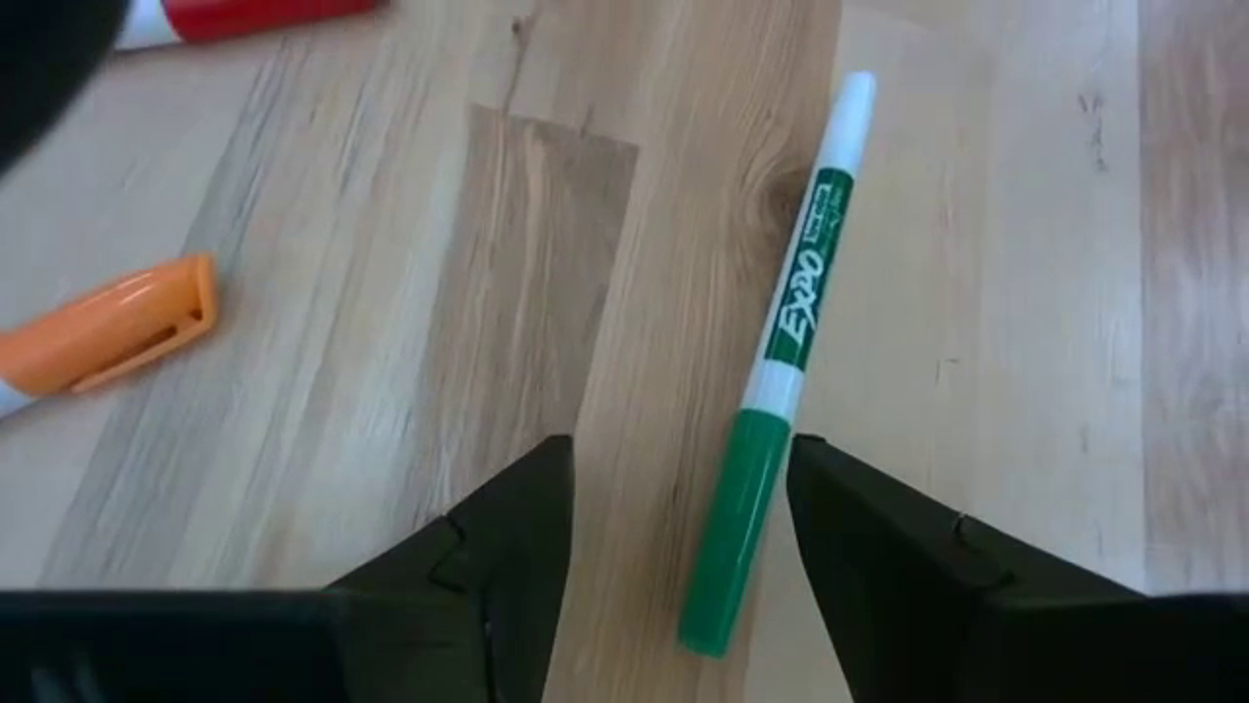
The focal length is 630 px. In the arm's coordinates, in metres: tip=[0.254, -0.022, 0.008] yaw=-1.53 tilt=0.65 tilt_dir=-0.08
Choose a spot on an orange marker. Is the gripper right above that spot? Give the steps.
Orange marker: at (131, 321)
Where the gripper would land: (668, 481)
Offset right in the image ~ -0.102 m
Offset up in the image ~ 0.026 m
Image right, in the arm's axes = (cos(yaw), sin(yaw)) = (cos(-1.53), sin(-1.53)) = (0.041, -0.999)
Image up, in the arm's axes = (-sin(yaw), cos(yaw)) = (0.999, 0.041)
Move = offset right * image right + offset up * image up = -0.102 * (0.041, -0.999) + 0.026 * (0.999, 0.041) = (0.022, 0.103) m
Target = tip + move = (0.254, -0.022) + (0.022, 0.103) = (0.276, 0.081) m
Length of the move = sqrt(0.022**2 + 0.103**2) = 0.105 m
Lined up (within 0.02 m)? 0.105 >= 0.02, so no
